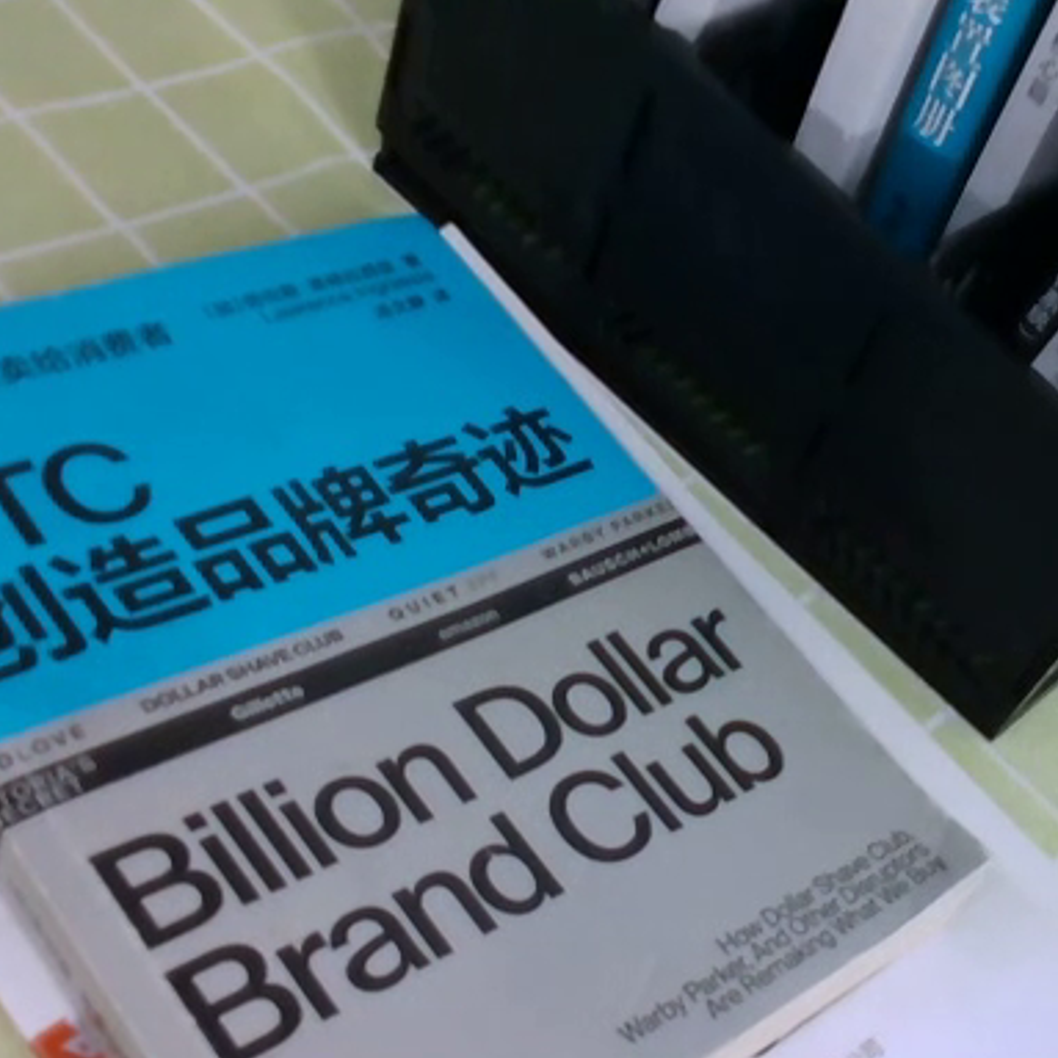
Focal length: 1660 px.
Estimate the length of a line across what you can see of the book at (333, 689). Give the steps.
Real span ≈ 17.2 cm
Edges: (13, 902), (651, 480)
Apparent span = √((651 - 13)² + (902 - 480)²) = 765 px
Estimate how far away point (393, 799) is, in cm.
33.2
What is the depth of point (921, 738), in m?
0.429
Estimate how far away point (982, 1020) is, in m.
0.386
